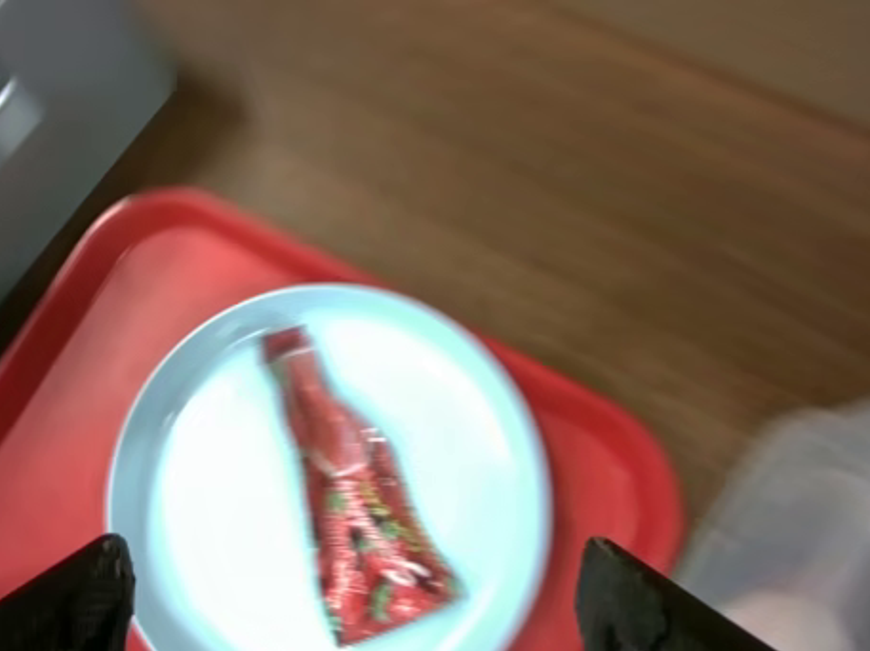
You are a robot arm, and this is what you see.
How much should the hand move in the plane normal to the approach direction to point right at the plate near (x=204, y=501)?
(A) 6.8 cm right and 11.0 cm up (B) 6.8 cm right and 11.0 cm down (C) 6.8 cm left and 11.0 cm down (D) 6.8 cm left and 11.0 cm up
(C)
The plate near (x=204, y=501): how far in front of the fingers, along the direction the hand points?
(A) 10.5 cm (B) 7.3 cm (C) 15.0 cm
(C)
